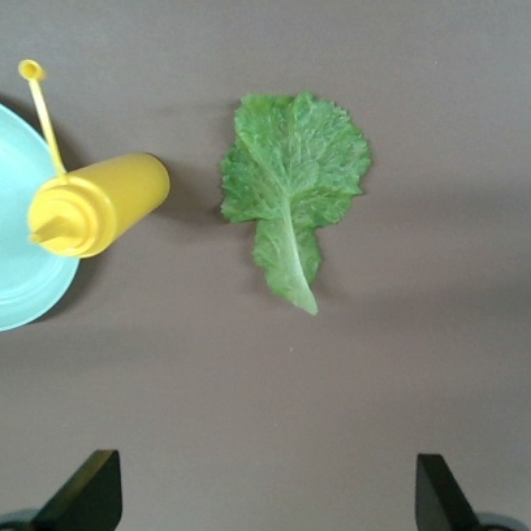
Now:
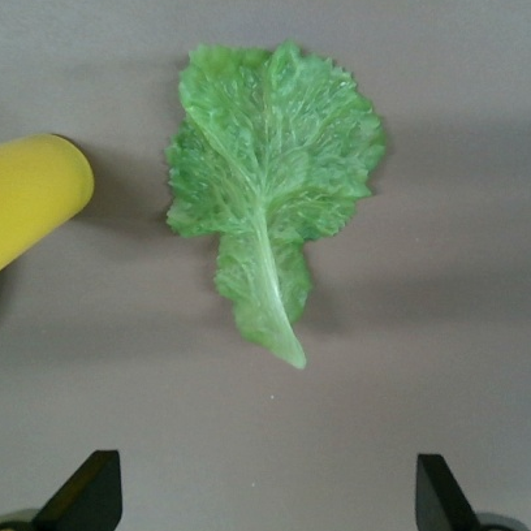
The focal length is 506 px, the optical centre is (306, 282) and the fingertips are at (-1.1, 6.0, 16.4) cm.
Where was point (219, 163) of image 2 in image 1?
[257, 171]
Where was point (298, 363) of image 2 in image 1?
[312, 311]
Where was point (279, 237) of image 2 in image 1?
[298, 222]
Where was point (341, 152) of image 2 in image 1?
[341, 163]
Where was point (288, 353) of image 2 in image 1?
[305, 303]
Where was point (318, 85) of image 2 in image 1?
[324, 118]
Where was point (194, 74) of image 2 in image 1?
[244, 112]
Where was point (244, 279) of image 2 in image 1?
[273, 251]
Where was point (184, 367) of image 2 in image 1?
[226, 324]
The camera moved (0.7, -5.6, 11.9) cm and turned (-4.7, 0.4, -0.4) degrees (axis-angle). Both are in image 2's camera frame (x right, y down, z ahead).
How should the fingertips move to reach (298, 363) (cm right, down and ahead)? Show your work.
Same point in image 1: (312, 311)
Lens distortion: small
With the camera's turn undone = (312, 311) rotated by (4.7, -0.4, 0.4) degrees = (308, 269)
Disparity in y = 269 - 363 = -94 px
Pixels from centre = 269 - 282 = -13 px
Depth = (focal length * move down - pixels from centre * move ahead) / disparity = (506 * (-5.6) - (-13) * 11.9) / (-94) = (-2833.6 - (-154.7)) / (-94) = -2678.9 / (-94) = 28.5 cm
Right of the camera = (x - centre x) * depth / focal length = (298 - 306) * 28.5 / 506 = -0.5 cm
Down from the camera = (y - centre y) * depth / focal length = (363 - 282) * 28.5 / 506 = 4.6 cm
Offset = (right, down, depth) - fingertips = (-0.5, 4.6, 28.5) - (-1.1, 6.0, 16.4) = (0.6, -1.4, 12.1) cm
Between the fingers? no
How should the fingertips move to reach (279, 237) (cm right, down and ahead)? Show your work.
Same point in image 1: (298, 222)
Lens distortion: small
With the camera's turn undone = (298, 222) rotated by (4.7, -0.4, 0.4) degrees = (295, 179)
Disparity in y = 179 - 237 = -58 px
Pixels from centre = 179 - 282 = -103 px
Depth = (focal length * move down - pixels from centre * move ahead) / disparity = (506 * (-5.6) - (-103) * 11.9) / (-58) = (-2833.6 - (-1225.7)) / (-58) = -1607.9 / (-58) = 27.7 cm
Right of the camera = (x - centre x) * depth / focal length = (279 - 306) * 27.7 / 506 = -1.5 cm
Down from the camera = (y - centre y) * depth / focal length = (237 - 282) * 27.7 / 506 = -2.5 cm
Offset = (right, down, depth) - fingertips = (-1.5, -2.5, 27.7) - (-1.1, 6.0, 16.4) = (-0.4, -8.5, 11.3) cm
Between the fingers? no
